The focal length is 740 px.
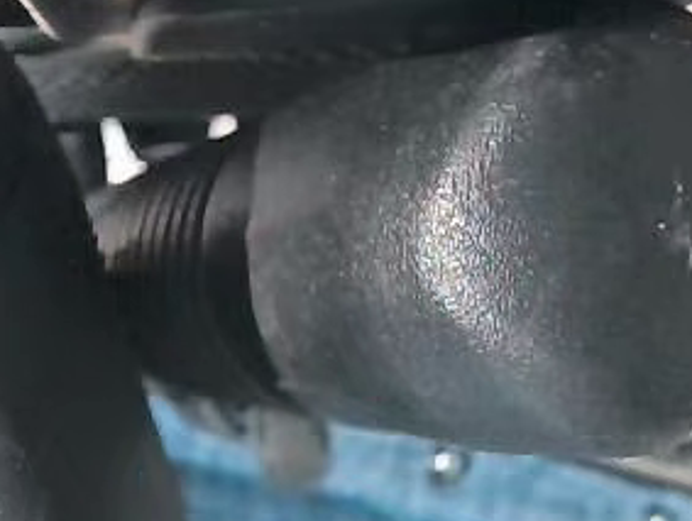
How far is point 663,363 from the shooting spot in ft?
0.221

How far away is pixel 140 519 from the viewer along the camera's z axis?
7.3 cm

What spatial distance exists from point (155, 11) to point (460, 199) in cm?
3.1

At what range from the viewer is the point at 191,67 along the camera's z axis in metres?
0.086

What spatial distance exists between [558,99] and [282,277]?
0.097 ft

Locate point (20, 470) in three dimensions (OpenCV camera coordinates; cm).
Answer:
(-2.8, 1.8, 6.0)

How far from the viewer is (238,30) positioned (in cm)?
7.0

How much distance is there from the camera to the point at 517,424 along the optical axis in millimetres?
67

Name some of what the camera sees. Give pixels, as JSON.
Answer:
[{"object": "push handle", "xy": [500, 233]}]

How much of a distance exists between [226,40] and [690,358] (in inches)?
1.93

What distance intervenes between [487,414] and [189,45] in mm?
44

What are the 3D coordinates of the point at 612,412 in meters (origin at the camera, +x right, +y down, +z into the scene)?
(0.021, 0.013, 0.066)

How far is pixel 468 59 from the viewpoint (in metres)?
0.068

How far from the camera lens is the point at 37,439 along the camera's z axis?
0.061 meters

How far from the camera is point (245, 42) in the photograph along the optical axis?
0.073 meters
